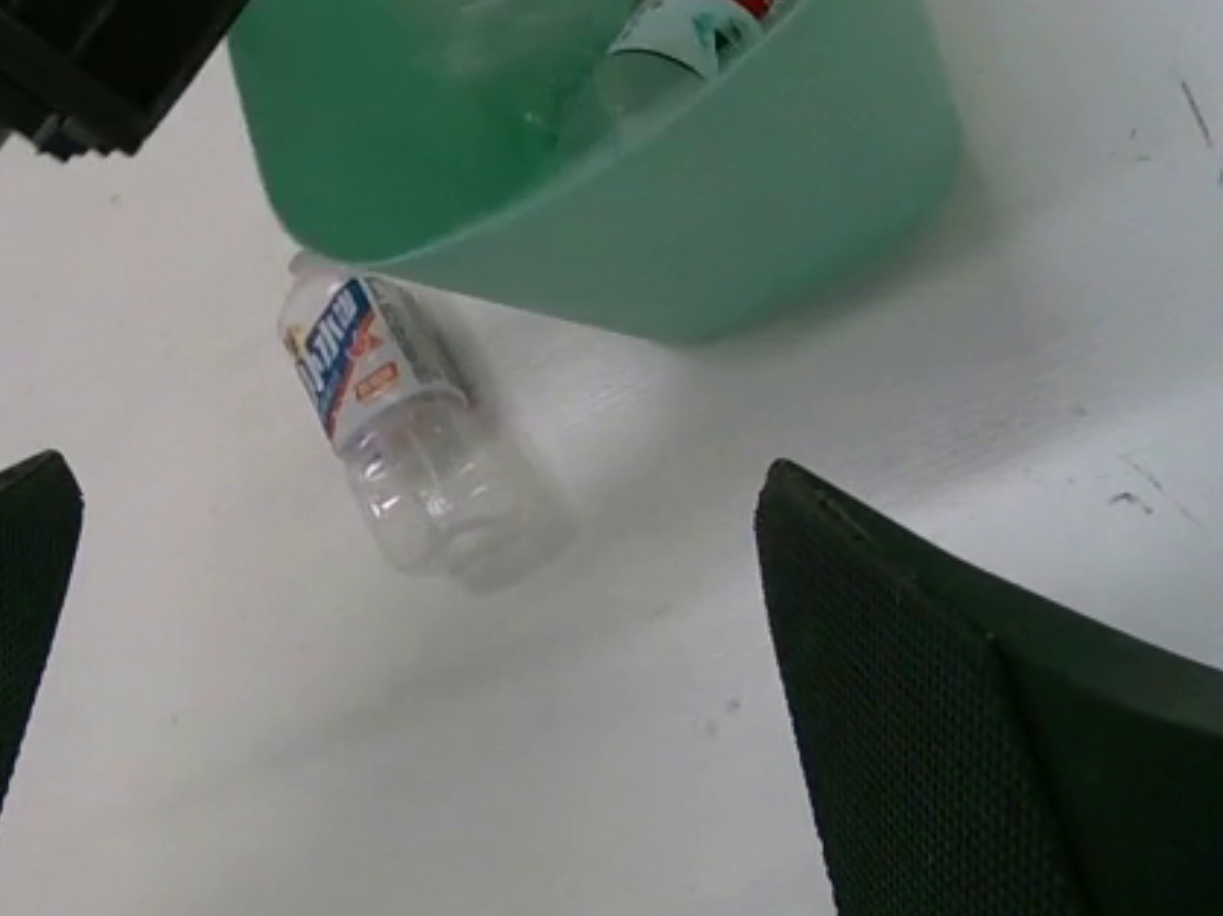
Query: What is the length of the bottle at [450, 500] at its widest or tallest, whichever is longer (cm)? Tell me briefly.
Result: Looks like 19.8 centimeters.
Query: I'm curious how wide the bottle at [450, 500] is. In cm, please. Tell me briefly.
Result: About 7.0 centimeters, judging by the image.
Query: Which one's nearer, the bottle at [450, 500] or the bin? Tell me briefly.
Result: The bin, by the look of it.
